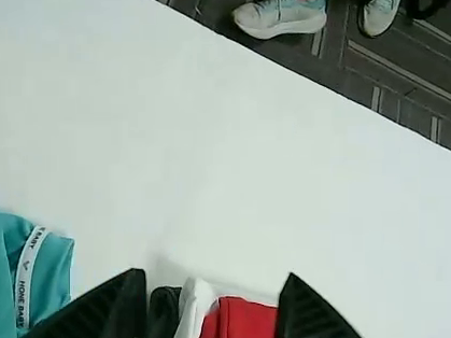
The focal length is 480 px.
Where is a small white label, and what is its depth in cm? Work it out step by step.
Position in the image: (25, 269)
Edges: (17, 326), (37, 226)
Size in the image = √((37 − 17)² + (326 − 226)²) = 102 px
Real size ≈ 6.1 cm
Depth = focal length × real size / size in the image = 480 × 6.1 / 102 = 28.7 cm
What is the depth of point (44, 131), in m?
0.344
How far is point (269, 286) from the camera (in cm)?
37.5
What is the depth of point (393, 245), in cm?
42.5
